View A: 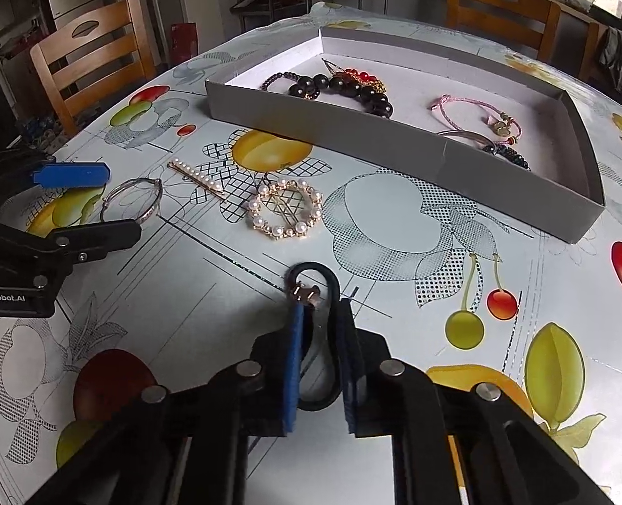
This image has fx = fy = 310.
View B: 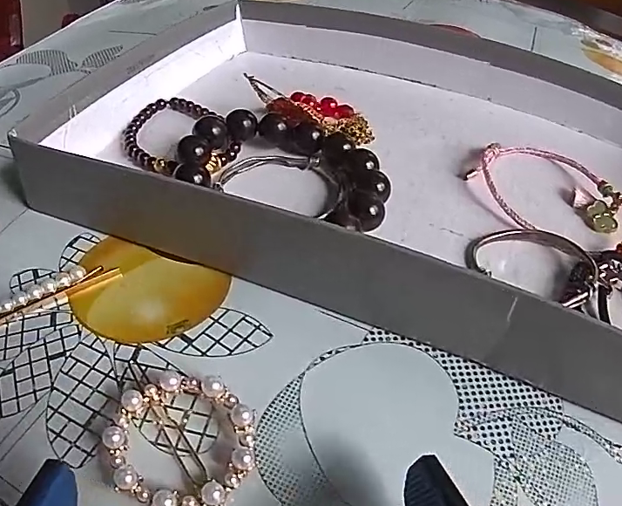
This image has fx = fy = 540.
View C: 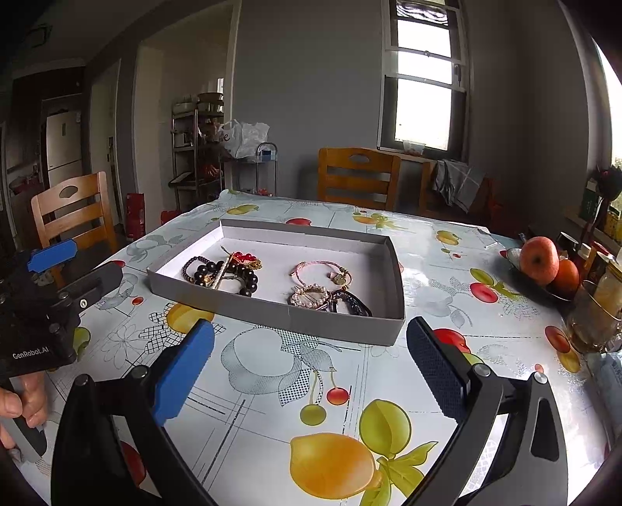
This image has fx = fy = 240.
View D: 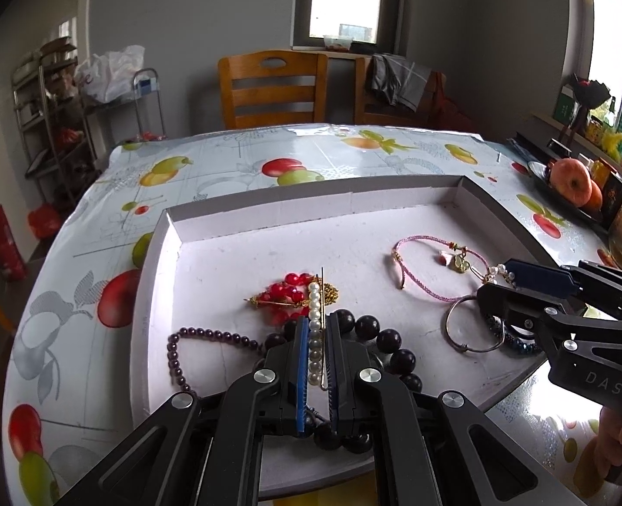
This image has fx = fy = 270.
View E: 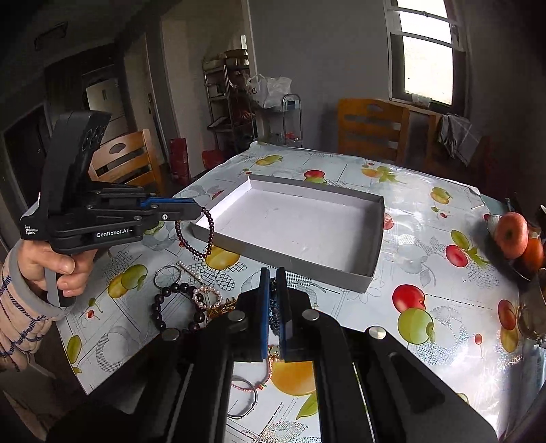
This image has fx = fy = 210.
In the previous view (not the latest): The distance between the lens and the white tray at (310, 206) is 222 mm.
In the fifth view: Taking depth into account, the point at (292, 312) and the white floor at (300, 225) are 282 mm apart.
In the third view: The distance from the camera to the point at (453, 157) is 1141 mm.
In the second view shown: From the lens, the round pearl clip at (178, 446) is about 131 mm away.
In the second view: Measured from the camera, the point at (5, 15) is 1739 mm away.
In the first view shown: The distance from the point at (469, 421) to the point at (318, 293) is 88 mm.
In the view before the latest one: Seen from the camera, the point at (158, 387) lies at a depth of 107 mm.
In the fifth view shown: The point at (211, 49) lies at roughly 1920 mm from the camera.
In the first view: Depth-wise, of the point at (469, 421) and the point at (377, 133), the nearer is the point at (469, 421).
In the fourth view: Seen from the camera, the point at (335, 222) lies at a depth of 230 mm.
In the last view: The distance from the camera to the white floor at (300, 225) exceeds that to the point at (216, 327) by 290 mm.
